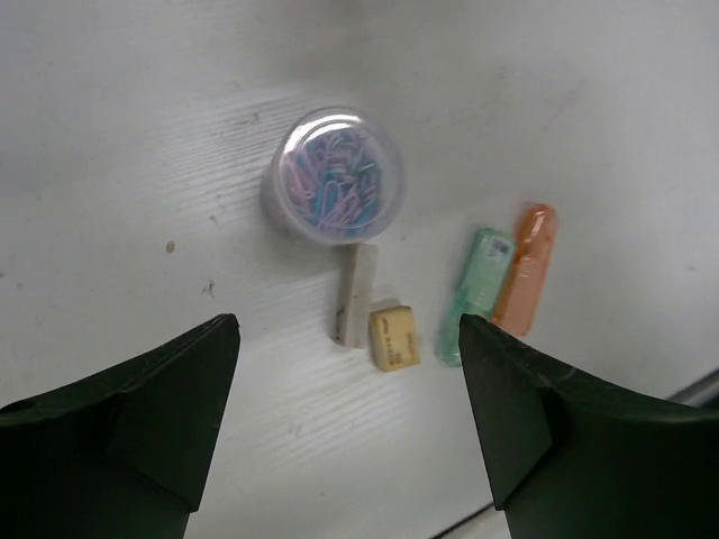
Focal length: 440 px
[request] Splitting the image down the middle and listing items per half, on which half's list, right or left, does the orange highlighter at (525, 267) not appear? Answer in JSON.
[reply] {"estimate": "left"}
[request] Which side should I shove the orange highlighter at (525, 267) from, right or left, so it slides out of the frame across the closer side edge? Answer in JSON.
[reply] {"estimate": "left"}
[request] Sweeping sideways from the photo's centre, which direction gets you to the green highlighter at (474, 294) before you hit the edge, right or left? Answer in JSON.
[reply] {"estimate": "right"}
